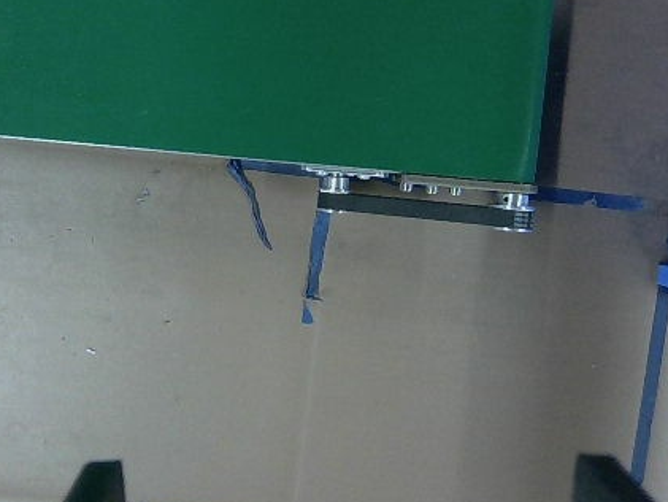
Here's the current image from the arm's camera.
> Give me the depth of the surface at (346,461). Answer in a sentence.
Measured from the camera, the surface at (346,461) is 50.5 centimeters away.
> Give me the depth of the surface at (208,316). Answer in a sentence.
Measured from the camera, the surface at (208,316) is 48.5 centimeters away.
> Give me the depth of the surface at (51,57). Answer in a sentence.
Measured from the camera, the surface at (51,57) is 38.9 centimeters away.
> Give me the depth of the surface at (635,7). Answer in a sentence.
Measured from the camera, the surface at (635,7) is 49.0 centimeters away.
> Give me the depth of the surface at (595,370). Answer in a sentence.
Measured from the camera, the surface at (595,370) is 51.6 centimeters away.
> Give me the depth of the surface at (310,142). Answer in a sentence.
Measured from the camera, the surface at (310,142) is 40.8 centimeters away.
